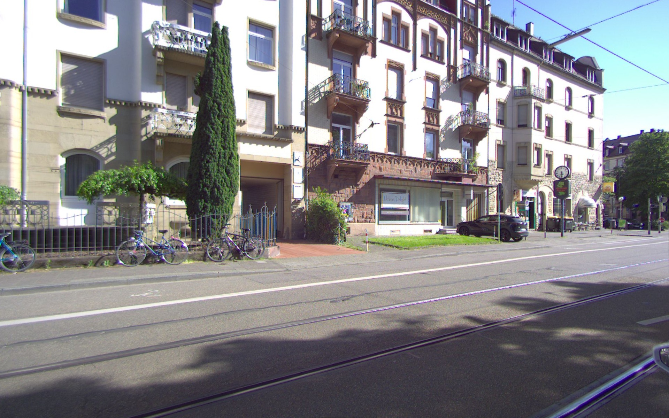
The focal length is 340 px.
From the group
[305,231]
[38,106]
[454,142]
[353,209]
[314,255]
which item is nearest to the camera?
[314,255]

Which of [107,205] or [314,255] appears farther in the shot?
[107,205]

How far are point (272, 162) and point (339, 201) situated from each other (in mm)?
4318

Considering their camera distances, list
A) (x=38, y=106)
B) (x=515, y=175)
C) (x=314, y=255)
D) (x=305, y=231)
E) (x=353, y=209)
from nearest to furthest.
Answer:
(x=314, y=255)
(x=38, y=106)
(x=305, y=231)
(x=353, y=209)
(x=515, y=175)

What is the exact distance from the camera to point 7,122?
12219 mm

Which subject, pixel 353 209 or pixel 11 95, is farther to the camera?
pixel 353 209

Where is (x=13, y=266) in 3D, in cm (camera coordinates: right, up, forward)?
(-753, -124, 799)

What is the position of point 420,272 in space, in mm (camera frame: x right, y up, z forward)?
(2143, -1527, 8866)

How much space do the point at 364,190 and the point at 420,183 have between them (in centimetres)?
480

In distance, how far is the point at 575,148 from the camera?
36053mm

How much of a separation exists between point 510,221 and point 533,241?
1.65 m

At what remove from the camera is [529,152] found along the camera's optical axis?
95.5 ft

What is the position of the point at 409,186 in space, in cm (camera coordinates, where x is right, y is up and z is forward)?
(488, 165, 2314)

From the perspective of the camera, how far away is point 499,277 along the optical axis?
824cm

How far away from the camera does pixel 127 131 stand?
14.5 m

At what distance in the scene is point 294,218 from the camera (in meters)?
18.3

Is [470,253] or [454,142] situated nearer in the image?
[470,253]

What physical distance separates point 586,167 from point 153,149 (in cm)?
4242

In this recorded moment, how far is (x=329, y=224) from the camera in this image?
54.8 ft

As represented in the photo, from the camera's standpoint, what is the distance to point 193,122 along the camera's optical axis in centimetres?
1107

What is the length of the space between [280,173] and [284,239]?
4125 millimetres

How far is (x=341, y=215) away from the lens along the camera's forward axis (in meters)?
16.6

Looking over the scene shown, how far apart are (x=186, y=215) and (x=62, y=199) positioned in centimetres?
636
